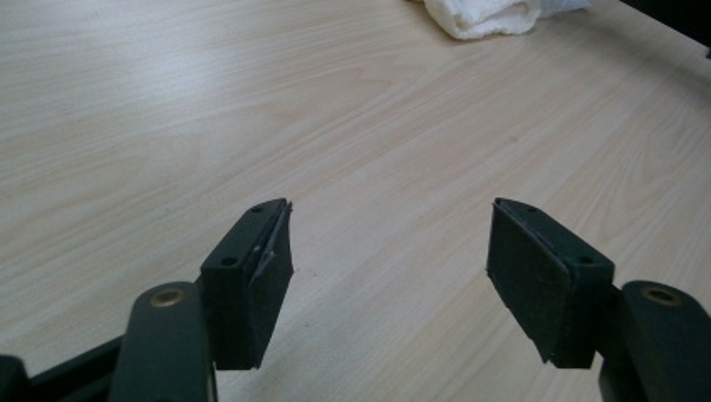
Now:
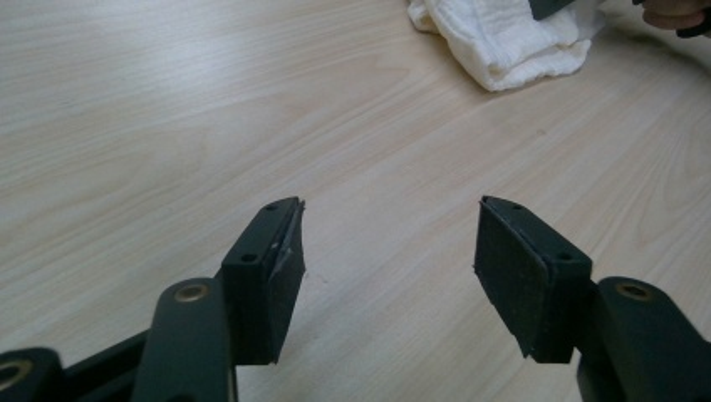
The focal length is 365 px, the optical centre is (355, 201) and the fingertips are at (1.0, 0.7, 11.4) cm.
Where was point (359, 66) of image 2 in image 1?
[344, 78]
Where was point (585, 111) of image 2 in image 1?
[553, 120]
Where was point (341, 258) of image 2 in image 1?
[329, 254]
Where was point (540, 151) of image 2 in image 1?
[513, 156]
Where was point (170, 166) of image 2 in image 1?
[166, 169]
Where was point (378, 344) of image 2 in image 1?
[371, 344]
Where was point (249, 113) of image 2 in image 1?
[240, 120]
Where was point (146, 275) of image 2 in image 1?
[145, 270]
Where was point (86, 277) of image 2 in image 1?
[87, 272]
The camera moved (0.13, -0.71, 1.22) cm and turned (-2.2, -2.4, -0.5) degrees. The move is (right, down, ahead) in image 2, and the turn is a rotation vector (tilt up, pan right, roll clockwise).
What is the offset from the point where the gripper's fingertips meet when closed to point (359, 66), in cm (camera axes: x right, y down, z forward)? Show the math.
In image 1: (344, 78)
Lens distortion: small
Corrected for the turn = (344, 78) rotated by (2.2, 2.4, 0.5) degrees = (360, 62)
Shift in y = 62 - 66 = -4 px, too small to triangulate
Estimated depth: about 23.5 cm
Right of the camera = (x - centre x) * depth / focal length = (359 - 355) * 23.5 / 365 = 0.3 cm
Down from the camera = (y - centre y) * depth / focal length = (66 - 201) * 23.5 / 365 = -8.7 cm
Offset = (right, down, depth) - fingertips = (0.3, -8.7, 23.5) - (1.0, 0.7, 11.4) = (-0.7, -9.4, 12.1) cm
Between the fingers? no
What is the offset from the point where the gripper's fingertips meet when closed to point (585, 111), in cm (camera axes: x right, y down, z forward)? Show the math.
In image 1: (553, 120)
Lens distortion: small
Corrected for the turn = (553, 120) rotated by (2.2, 2.4, 0.5) degrees = (576, 105)
Shift in x = 576 - 585 = -9 px, too small to triangulate
Estimated depth: about 25.1 cm
Right of the camera: about 16.0 cm
Down from the camera: about -6.2 cm
Offset = (right, down, depth) - fingertips = (16.0, -6.2, 25.1) - (1.0, 0.7, 11.4) = (15.0, -6.9, 13.7) cm
Between the fingers? no
